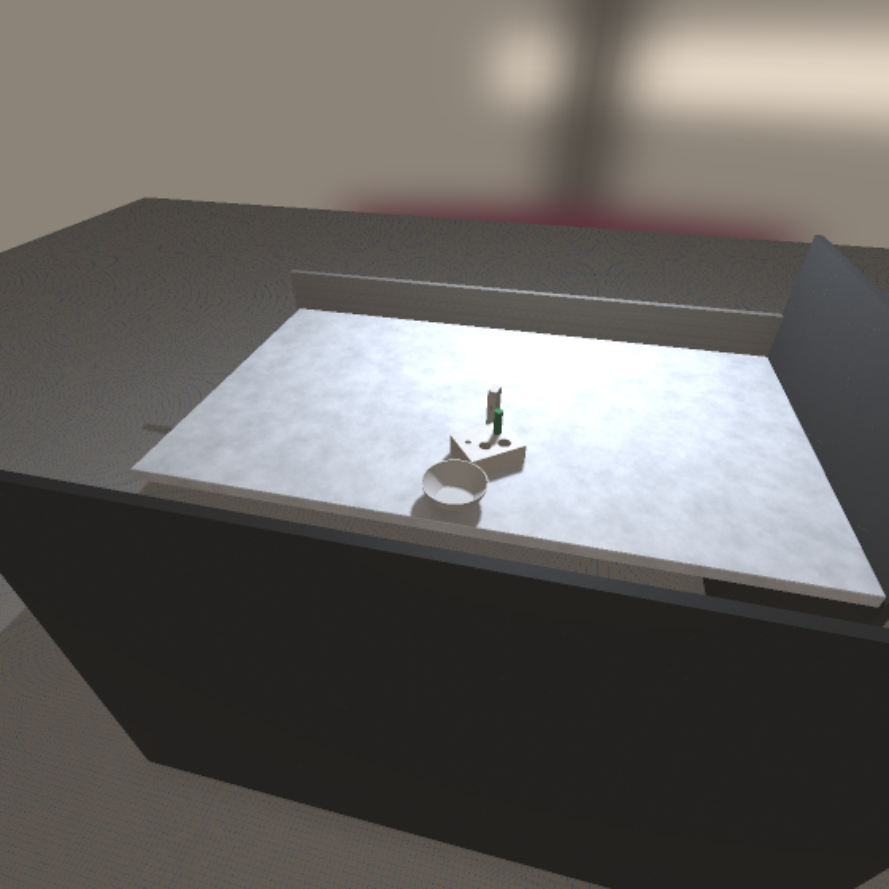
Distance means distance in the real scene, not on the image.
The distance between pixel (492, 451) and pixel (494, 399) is 14.2 cm.
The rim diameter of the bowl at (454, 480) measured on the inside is 13.0 cm.
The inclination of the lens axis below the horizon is 38 degrees.
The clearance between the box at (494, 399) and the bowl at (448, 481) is 18.1 cm.
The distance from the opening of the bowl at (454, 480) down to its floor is 4.6 cm.
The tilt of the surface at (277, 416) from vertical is 90 degrees.
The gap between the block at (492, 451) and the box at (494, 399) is 2.0 cm.
